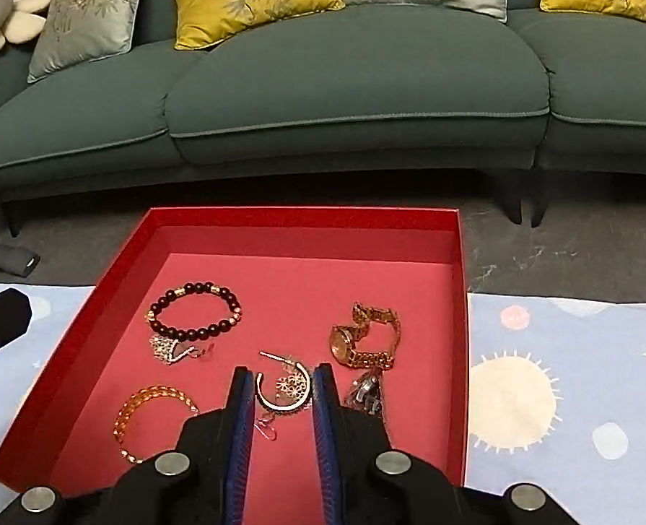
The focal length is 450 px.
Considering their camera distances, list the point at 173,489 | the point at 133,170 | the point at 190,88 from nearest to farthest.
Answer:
1. the point at 173,489
2. the point at 190,88
3. the point at 133,170

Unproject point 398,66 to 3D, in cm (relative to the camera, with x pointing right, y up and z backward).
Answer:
(13.4, 33.3, -70.2)

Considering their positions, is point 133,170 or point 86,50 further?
point 86,50

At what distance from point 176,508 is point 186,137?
2.650 feet

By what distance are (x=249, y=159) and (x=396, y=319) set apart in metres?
0.620

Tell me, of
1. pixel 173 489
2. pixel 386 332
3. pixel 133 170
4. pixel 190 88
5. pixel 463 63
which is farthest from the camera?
pixel 133 170

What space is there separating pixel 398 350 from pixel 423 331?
22 millimetres

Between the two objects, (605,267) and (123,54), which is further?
(123,54)

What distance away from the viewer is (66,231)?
1.149 metres

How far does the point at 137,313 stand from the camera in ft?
1.054

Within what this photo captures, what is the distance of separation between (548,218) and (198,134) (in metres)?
0.766

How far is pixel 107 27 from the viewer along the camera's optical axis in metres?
0.991

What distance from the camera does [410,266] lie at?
1.053 ft

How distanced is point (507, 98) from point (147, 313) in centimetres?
64.4

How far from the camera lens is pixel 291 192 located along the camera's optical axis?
110.7 centimetres

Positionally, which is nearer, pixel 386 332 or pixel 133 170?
pixel 386 332

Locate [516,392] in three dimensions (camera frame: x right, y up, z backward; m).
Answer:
(0.115, -0.075, -0.236)

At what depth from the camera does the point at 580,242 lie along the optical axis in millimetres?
844

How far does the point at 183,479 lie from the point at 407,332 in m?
0.223

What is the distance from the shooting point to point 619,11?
0.750 metres

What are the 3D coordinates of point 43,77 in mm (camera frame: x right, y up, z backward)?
(-836, 570, -1071)

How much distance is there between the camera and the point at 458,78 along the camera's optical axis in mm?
674

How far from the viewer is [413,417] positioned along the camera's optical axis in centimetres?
23.7
